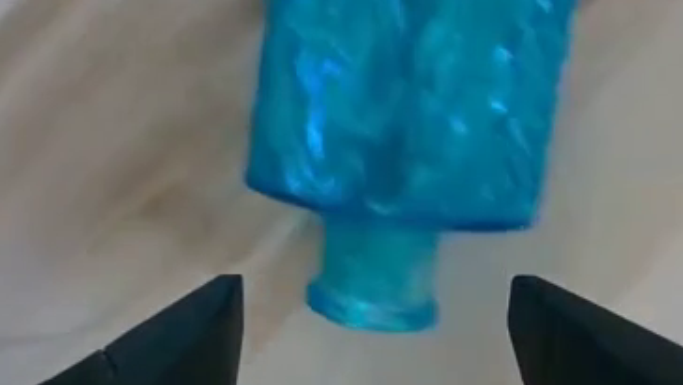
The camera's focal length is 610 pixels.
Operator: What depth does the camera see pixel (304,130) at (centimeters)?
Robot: 11.6 centimeters.
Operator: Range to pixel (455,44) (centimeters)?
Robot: Roughly 11.3 centimeters.
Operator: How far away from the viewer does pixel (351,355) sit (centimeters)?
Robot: About 17.3 centimeters from the camera.
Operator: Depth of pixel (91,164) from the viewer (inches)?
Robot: 5.9 inches from the camera.
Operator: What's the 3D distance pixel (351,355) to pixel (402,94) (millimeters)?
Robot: Somewhere around 88 millimeters.
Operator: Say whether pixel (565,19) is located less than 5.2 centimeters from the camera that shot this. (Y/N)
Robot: N
